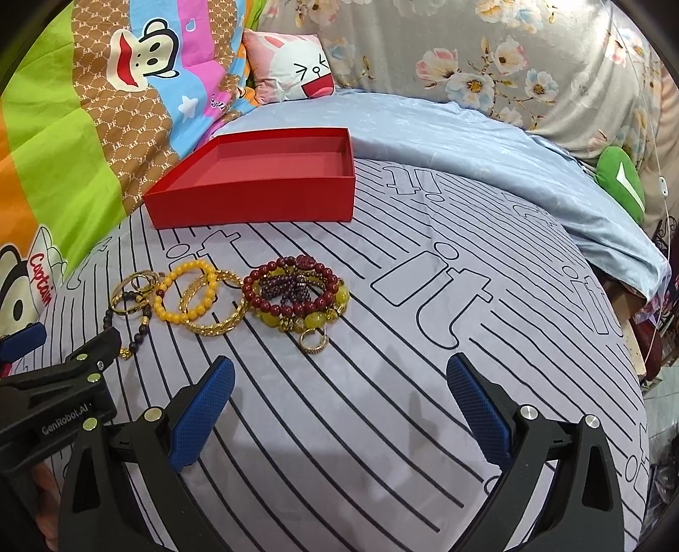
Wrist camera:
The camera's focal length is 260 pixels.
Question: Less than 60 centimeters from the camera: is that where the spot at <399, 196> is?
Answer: yep

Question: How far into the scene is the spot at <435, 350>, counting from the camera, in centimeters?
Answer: The depth is 16.4 centimeters.

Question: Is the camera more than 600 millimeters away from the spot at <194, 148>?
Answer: nope

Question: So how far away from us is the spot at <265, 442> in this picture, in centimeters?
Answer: It's about 12.1 centimeters away.

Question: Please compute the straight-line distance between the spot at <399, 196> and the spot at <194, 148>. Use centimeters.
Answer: They're about 41.1 centimeters apart.

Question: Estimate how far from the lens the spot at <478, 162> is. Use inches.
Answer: Estimated at 15.0 inches.

